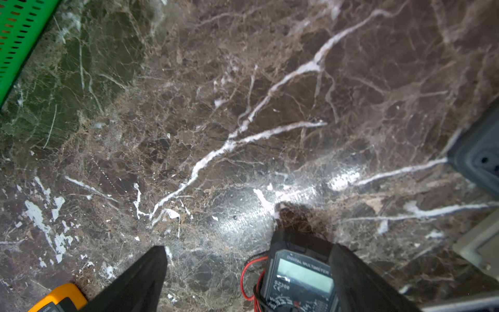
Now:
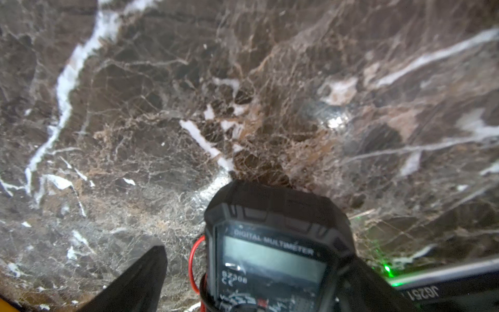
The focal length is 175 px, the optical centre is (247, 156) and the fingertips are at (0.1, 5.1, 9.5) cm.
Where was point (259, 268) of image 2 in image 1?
[298, 280]
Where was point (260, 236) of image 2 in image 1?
[300, 261]
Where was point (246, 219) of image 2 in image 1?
[295, 250]
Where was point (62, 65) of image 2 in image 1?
[201, 158]
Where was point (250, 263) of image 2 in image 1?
[292, 277]
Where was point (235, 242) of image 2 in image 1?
[286, 263]
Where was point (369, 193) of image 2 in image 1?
[360, 242]
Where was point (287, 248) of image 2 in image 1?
[315, 269]
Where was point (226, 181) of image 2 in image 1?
[274, 225]
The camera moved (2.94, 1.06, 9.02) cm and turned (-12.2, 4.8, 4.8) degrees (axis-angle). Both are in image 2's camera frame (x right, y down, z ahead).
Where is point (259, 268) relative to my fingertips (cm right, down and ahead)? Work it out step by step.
Same point in image 1: (298, 280)
Lens distortion: small, but non-square pixels can throw off triangulation
Depth by eye ≈ 8.1 cm
Right of the camera ≈ 0.6 cm
Down from the camera ≈ 4.8 cm
Offset = (right, down, depth) - fingertips = (0.6, 4.8, 8.1) - (0.1, 5.1, 9.5) = (0.5, -0.3, -1.4) cm
If I closed now, would that point be between the fingertips? yes
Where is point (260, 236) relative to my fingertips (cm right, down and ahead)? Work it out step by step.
Same point in image 1: (300, 261)
Lens distortion: small, but non-square pixels can throw off triangulation
Depth by eye ≈ 7.6 cm
Right of the camera ≈ 0.6 cm
Down from the camera ≈ 3.3 cm
Offset = (right, down, depth) - fingertips = (0.6, 3.3, 7.6) - (0.1, 5.1, 9.5) = (0.5, -1.8, -1.9) cm
If I closed now, would that point be between the fingertips? no
